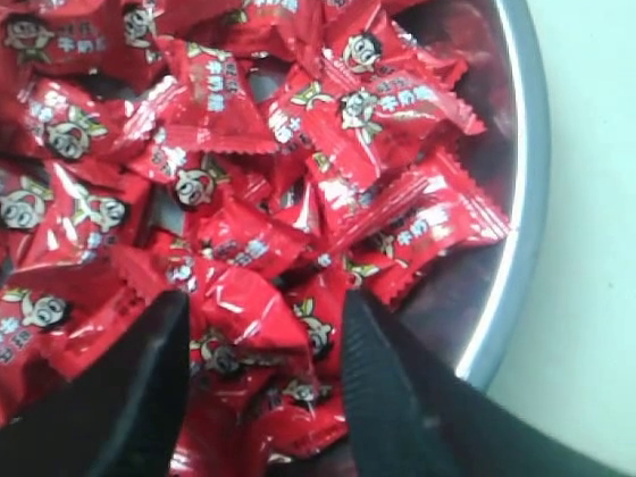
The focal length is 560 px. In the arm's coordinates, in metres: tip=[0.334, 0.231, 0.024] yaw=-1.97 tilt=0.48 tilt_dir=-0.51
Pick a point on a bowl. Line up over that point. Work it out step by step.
Bowl: pixel (462, 311)
Where the gripper would land: (266, 324)
Gap right in the image ≈ 0.049 m
Gap up in the image ≈ 0.003 m
Image right, in the arm's axes = (cos(yaw), sin(yaw)) = (cos(-1.97), sin(-1.97)) = (-0.389, -0.921)
Image up, in the arm's axes = (-sin(yaw), cos(yaw)) = (0.921, -0.389)
Move = gap right * image right + gap up * image up = 0.049 * (-0.389, -0.921) + 0.003 * (0.921, -0.389) = (-0.016, -0.046) m
Target = tip + move = (0.334, 0.231) + (-0.016, -0.046) = (0.318, 0.185) m
Distance to move = sqrt((-0.016)^2 + (-0.046)^2) = 0.049 m
Lined up already (within 0.02 m)? 0.049 >= 0.02, so no
